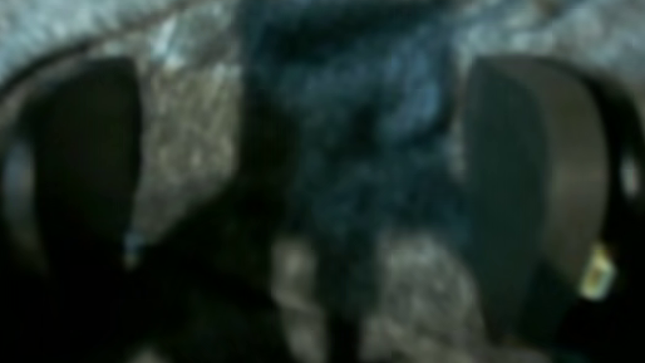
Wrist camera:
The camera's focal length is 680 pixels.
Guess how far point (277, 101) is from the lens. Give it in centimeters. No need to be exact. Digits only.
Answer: 11
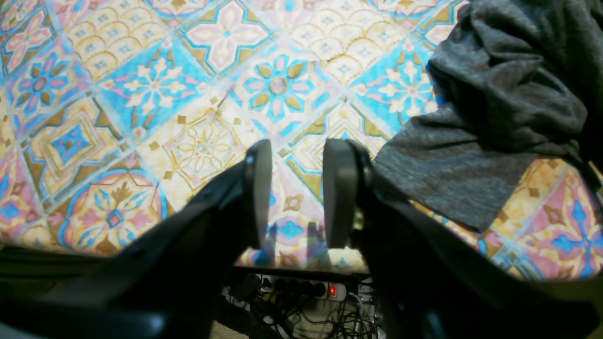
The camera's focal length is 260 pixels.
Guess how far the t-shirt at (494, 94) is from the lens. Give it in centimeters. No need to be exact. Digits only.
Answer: 19
